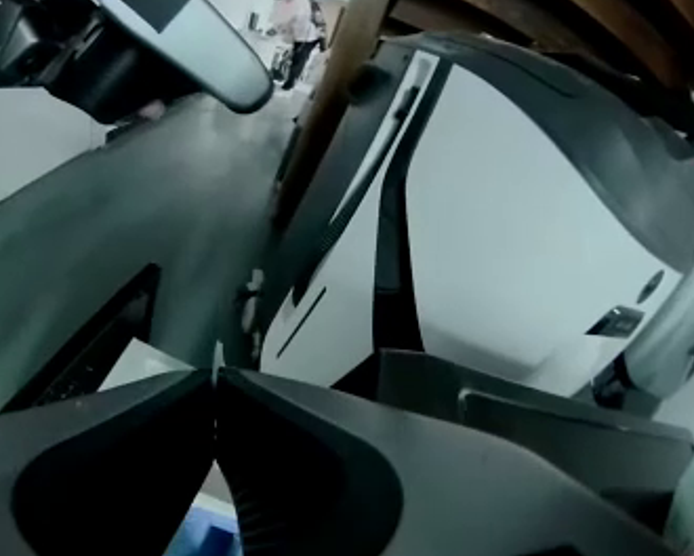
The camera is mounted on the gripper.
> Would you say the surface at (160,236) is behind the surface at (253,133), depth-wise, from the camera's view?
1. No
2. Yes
1
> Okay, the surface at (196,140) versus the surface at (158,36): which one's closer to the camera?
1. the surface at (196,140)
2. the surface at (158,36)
2
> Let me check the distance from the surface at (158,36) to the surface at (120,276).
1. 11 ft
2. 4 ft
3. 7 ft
2
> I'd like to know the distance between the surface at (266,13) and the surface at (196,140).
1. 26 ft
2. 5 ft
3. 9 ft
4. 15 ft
3
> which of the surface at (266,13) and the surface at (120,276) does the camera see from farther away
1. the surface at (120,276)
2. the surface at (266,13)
2
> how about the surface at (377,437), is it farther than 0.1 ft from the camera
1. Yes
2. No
1
